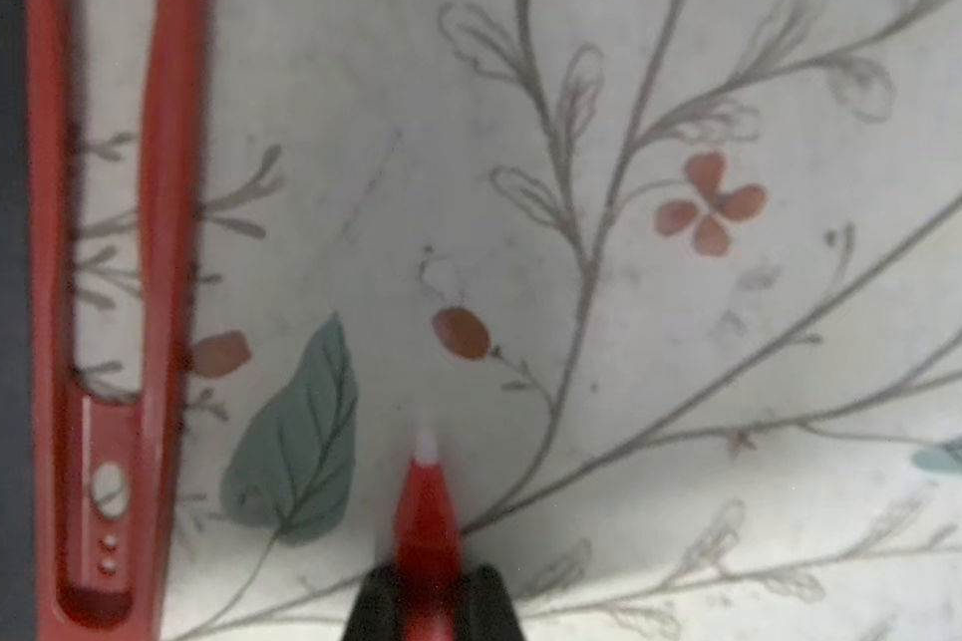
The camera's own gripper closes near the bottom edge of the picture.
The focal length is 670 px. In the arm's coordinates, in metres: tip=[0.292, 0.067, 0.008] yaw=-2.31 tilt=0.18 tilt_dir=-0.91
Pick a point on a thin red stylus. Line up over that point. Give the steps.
Thin red stylus: at (427, 556)
Going straight down, the gripper lands at: (446, 606)
Error right in the image ≈ -0.003 m
Error up in the image ≈ 0.009 m
Image right, in the arm's axes = (cos(yaw), sin(yaw)) = (cos(-2.31), sin(-2.31)) = (-0.674, -0.739)
Image up, in the arm's axes = (-sin(yaw), cos(yaw)) = (0.739, -0.674)
Move = error right · image right + error up · image up = -0.003 · (-0.674, -0.739) + 0.009 · (0.739, -0.674) = (0.009, -0.004) m
New position = tip + move = (0.292, 0.067) + (0.009, -0.004) = (0.301, 0.063) m
Distance to move = √(0.009² + (-0.004)²) = 0.010 m
Lined up to begin with (within 0.02 m)? 0.010 < 0.02, so yes
